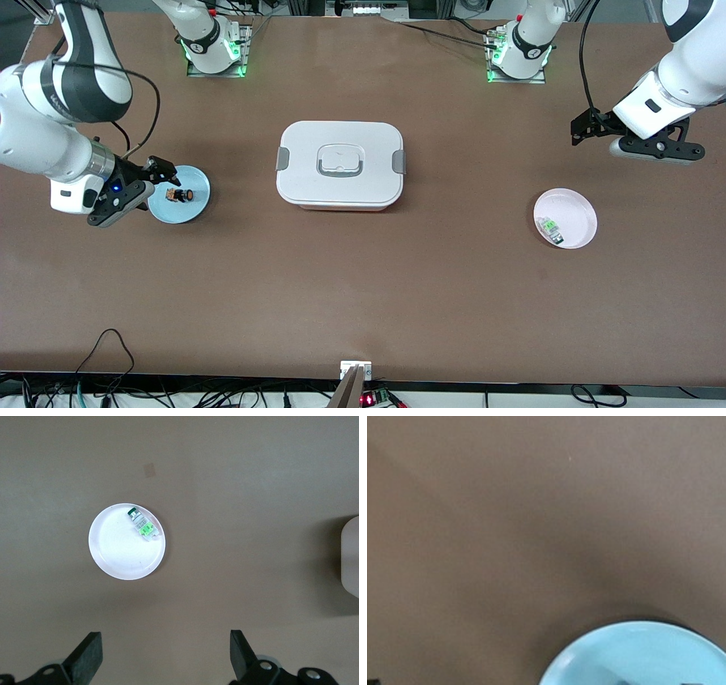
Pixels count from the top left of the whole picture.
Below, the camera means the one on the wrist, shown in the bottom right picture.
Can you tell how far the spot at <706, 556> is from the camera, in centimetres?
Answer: 39.6 centimetres, roughly.
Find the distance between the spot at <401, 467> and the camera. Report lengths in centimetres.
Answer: 43.6 centimetres or so.
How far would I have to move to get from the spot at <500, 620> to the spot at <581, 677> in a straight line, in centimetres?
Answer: 8.3 centimetres
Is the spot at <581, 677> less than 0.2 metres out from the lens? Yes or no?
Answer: No
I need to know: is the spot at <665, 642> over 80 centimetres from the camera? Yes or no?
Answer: No
